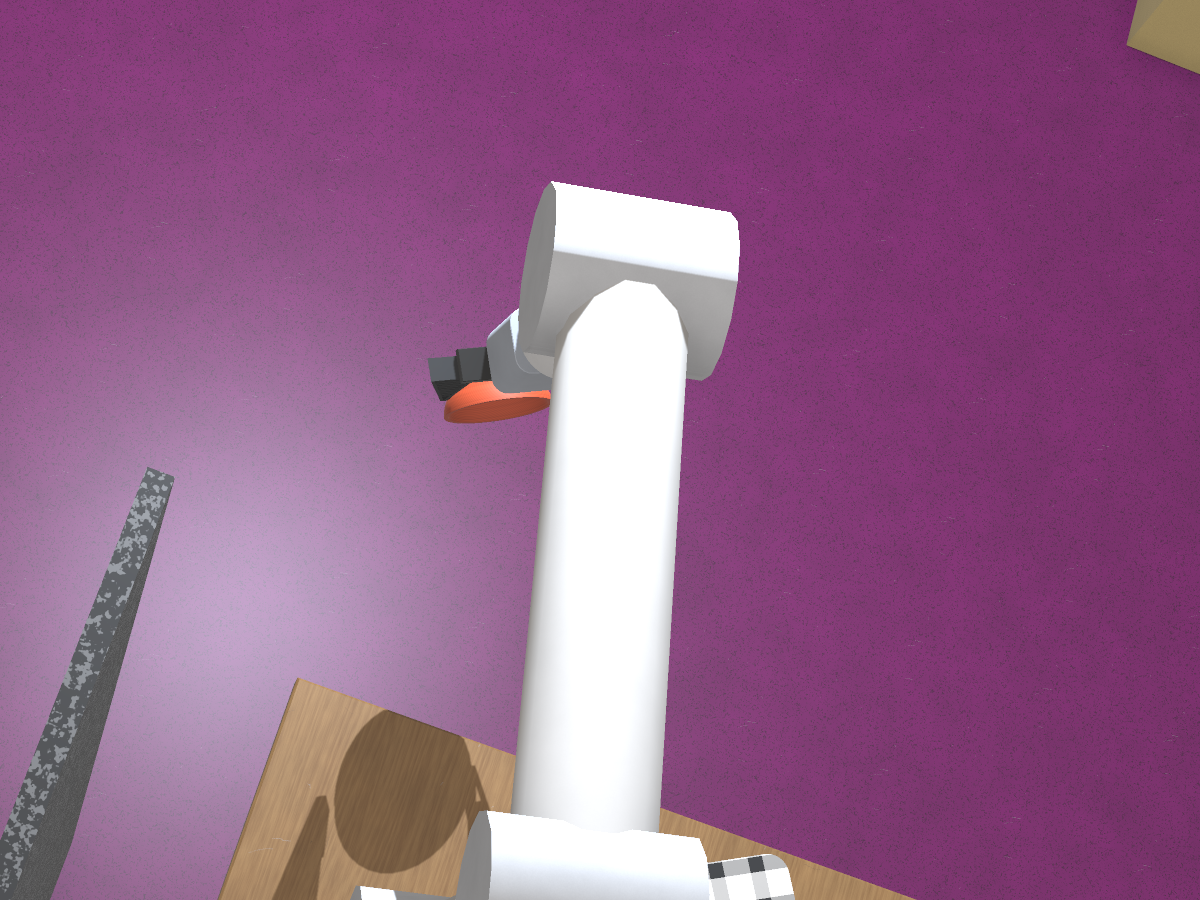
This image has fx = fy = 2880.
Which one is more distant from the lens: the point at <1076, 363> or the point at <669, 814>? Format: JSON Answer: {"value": "point at <1076, 363>"}
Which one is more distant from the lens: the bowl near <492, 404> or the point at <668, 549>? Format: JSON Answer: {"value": "bowl near <492, 404>"}
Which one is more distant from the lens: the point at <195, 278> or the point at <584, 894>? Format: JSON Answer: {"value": "point at <195, 278>"}
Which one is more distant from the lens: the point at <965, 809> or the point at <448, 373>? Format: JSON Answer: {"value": "point at <965, 809>"}
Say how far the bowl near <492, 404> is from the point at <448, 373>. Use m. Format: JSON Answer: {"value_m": 0.15}
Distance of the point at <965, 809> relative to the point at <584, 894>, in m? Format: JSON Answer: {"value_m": 1.75}
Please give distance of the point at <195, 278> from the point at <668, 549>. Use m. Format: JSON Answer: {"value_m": 1.62}
